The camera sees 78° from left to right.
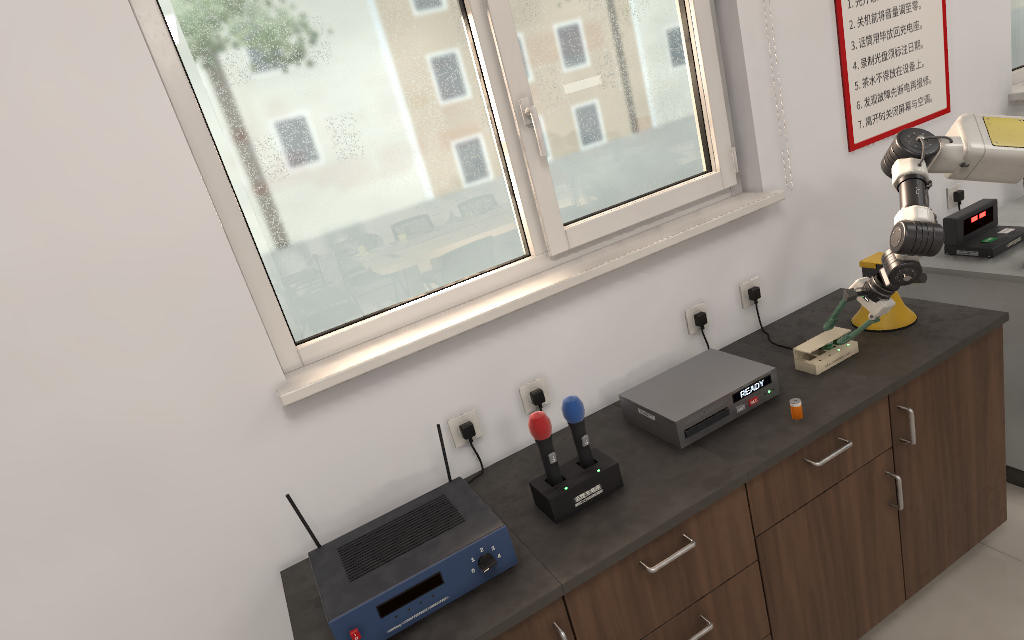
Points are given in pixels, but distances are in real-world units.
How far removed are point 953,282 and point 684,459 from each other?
52.71 inches

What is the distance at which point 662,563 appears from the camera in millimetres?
1326

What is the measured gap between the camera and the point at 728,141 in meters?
2.01

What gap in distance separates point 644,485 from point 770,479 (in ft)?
0.97

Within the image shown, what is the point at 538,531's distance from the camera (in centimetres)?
142.3

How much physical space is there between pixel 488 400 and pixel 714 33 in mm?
1311

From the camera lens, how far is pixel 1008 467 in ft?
7.35

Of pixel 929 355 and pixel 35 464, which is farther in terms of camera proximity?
pixel 929 355

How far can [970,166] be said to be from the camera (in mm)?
1560

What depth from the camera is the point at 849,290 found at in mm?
1536

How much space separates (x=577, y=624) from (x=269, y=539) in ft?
2.50

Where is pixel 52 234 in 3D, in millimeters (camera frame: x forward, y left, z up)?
(1239, 900, 167)

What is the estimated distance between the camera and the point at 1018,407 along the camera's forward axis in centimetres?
212.1

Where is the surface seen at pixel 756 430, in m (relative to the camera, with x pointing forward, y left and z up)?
(1.566, -0.605, -0.273)

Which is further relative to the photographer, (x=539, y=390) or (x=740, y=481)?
(x=539, y=390)

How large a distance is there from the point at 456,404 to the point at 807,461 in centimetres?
87.9

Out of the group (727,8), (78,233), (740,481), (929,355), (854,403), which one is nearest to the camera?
(78,233)

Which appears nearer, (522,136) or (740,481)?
(740,481)

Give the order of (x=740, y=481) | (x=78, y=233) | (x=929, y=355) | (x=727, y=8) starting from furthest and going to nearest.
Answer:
(x=727, y=8)
(x=929, y=355)
(x=740, y=481)
(x=78, y=233)

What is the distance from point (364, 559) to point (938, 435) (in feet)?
5.13

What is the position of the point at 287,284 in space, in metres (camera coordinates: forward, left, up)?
(3.126, 1.109, 0.175)

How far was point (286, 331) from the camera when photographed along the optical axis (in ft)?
5.07

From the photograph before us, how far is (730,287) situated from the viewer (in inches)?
80.19
